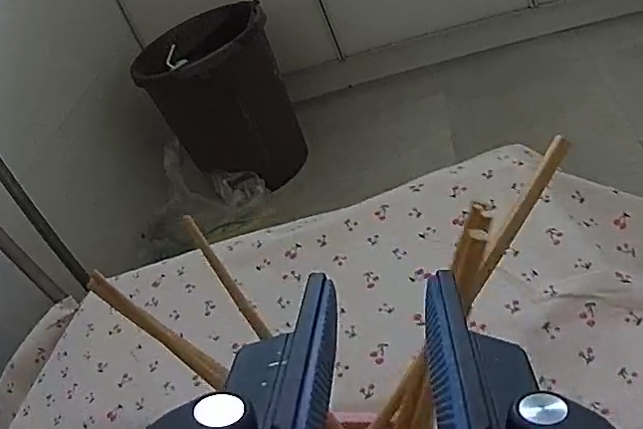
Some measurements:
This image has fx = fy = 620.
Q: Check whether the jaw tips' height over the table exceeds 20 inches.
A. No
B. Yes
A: A. No
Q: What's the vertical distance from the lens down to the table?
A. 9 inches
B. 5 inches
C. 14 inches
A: C. 14 inches
